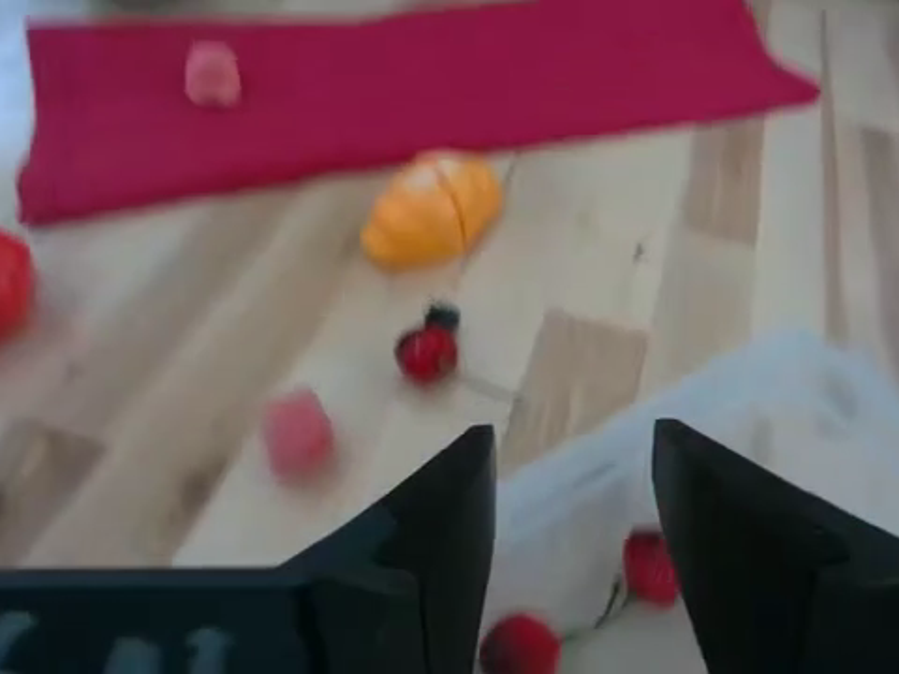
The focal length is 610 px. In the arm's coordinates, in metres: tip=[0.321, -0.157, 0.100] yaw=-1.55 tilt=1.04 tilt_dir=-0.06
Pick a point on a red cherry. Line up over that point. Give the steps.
Red cherry: pixel (648, 570)
Where the gripper would land: (504, 613)
Gap right in the picture: about 0.043 m
Gap up in the picture: about 0.009 m
Picture right, in the arm's axes = (cos(yaw), sin(yaw)) = (cos(-1.55), sin(-1.55)) = (0.021, -1.000)
Picture up, in the arm's axes = (-sin(yaw), cos(yaw)) = (1.000, 0.021)
Move = gap right * picture right + gap up * picture up = 0.043 * (0.021, -1.000) + 0.009 * (1.000, 0.021) = (0.010, -0.043) m
Goal = tip + move = (0.321, -0.157) + (0.010, -0.043) = (0.331, -0.200) m
Length of the move = sqrt(0.010^2 + (-0.043)^2) = 0.044 m
Lined up before moving (within 0.02 m)? 0.044 >= 0.02, so no
